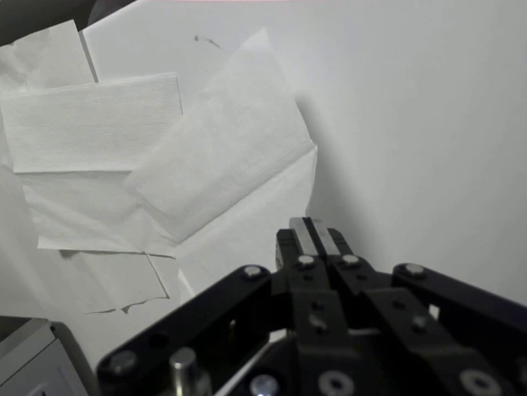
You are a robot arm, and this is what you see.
Query: Give your best guess for how wide the white napkin at pixel [237, 139] is. Measure in inches. Round it.
Result: approximately 3 in
Query: How far away does the white napkin at pixel [237, 139] sit from the point where this was shot? Measure in inches. Round it.
Result: approximately 10 in
